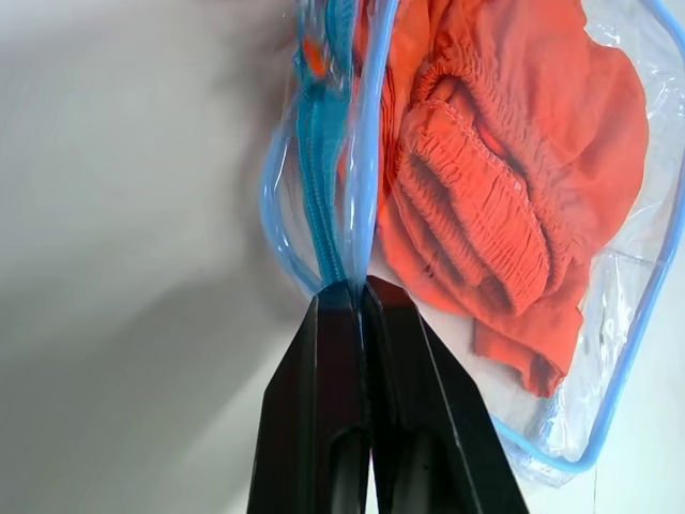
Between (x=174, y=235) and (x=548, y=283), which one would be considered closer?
(x=174, y=235)

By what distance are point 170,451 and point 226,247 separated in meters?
0.060

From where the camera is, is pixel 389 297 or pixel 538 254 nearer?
pixel 389 297

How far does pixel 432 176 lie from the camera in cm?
12.7

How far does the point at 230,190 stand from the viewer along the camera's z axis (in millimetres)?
137

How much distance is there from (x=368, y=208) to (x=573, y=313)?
0.137 meters

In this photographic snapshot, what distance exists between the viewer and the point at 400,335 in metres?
0.071

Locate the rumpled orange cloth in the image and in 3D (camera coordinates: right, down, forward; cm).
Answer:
(503, 205), at (5.6, -1.7, 14.2)

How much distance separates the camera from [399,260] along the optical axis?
0.141m

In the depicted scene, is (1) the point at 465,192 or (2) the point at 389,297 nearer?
(2) the point at 389,297

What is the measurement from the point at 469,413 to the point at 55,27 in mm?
142

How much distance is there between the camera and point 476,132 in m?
0.138

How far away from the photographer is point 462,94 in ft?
0.436

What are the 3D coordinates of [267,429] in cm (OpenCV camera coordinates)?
(-1.0, 2.5, 6.1)

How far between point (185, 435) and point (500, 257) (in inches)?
4.56

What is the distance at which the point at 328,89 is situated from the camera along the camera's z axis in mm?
102

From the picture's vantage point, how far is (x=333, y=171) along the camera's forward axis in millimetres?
99

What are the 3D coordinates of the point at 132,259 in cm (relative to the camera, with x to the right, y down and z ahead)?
(-5.7, 0.1, 11.8)
